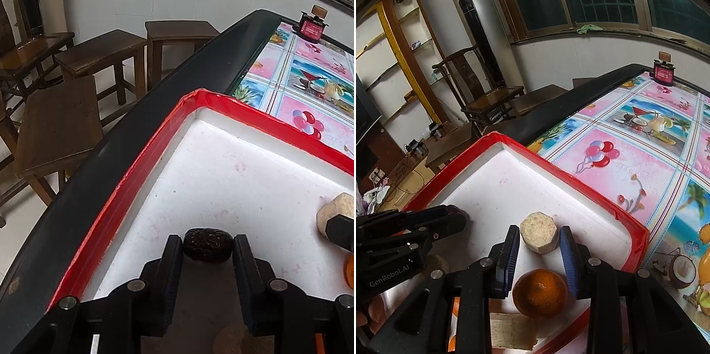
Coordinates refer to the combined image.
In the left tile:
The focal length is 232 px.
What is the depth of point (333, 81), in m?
0.314
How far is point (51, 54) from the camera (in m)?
0.808
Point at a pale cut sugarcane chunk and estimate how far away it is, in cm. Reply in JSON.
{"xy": [338, 208], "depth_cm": 13.6}
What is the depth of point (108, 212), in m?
0.106
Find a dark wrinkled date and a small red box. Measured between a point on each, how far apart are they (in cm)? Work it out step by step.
Dark wrinkled date: pixel (207, 250), depth ≈ 11.6 cm
Small red box: pixel (312, 26), depth ≈ 38.5 cm
Offset across the image ≈ 44.4 cm
Depth offset = 38.5 − 11.6 = 26.9 cm
Distance = √(offset across the image² + depth offset²) = √(44.4² + 26.9²) = 51.9 cm
